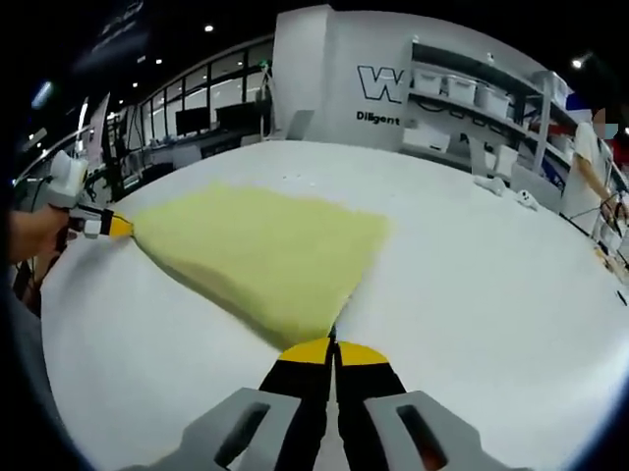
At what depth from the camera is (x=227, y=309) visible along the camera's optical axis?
0.156m

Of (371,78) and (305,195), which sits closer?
(305,195)

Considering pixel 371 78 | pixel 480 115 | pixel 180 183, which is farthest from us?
pixel 371 78

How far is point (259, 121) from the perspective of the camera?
221.4 cm

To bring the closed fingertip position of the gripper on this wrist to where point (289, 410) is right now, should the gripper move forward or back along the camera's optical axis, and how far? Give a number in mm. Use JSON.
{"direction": "back", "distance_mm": 77}

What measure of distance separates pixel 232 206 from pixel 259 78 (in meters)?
3.700

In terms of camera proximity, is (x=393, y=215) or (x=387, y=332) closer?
(x=387, y=332)

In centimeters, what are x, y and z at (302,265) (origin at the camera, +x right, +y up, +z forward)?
(-2.1, -1.8, 19.1)

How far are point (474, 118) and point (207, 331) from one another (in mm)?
2823

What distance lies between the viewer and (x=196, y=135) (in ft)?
6.697

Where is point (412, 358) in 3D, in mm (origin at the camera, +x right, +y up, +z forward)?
(64, -83, 127)

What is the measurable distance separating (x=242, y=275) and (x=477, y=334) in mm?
219

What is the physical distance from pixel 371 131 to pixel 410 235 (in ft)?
7.914

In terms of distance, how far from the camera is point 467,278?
0.198m

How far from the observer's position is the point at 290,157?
24.53 inches

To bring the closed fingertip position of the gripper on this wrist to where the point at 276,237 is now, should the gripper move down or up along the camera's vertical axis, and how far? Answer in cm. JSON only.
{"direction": "up", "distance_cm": 6.4}

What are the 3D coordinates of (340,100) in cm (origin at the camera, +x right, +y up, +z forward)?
(18.8, 178.6, 210.2)

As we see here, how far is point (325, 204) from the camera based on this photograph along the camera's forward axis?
0.321 metres

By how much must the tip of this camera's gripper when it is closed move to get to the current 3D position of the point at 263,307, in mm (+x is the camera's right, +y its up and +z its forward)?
(-58, 8, 22)

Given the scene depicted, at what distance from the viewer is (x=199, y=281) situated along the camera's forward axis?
0.171 metres

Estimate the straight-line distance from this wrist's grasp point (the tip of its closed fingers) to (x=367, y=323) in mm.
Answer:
36

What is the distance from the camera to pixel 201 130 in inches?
86.87

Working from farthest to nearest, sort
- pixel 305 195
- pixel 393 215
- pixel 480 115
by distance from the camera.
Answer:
pixel 480 115 → pixel 305 195 → pixel 393 215

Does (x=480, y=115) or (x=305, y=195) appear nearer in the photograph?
(x=305, y=195)

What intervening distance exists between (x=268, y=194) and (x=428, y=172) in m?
0.533

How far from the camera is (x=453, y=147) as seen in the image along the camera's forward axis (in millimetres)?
1924

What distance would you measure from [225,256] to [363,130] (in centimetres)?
254.7
